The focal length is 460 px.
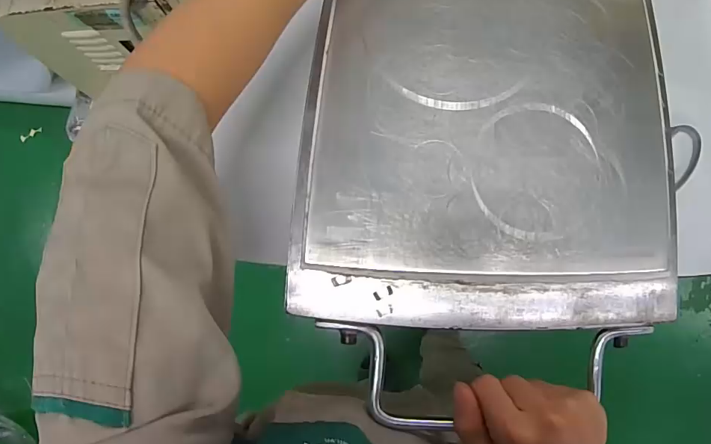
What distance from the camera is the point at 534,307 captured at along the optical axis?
0.879ft

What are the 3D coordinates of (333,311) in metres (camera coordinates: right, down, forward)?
(-0.015, 0.055, 0.283)

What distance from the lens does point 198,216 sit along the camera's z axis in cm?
19.9

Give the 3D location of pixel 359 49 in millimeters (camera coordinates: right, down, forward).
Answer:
(1, -115, 296)

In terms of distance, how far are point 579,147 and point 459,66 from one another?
0.315ft

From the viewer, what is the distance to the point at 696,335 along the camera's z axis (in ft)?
3.775

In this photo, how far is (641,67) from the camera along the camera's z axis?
0.271 m

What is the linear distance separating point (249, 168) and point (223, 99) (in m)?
0.126

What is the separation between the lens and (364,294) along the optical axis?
28.2 cm

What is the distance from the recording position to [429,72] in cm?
28.8

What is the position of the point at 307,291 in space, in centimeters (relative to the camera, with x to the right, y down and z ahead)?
(-3.0, 4.4, 28.7)

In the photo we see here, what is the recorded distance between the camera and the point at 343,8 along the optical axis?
302 mm

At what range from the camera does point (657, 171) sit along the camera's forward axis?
0.263 metres

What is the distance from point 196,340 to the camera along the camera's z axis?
0.178 metres
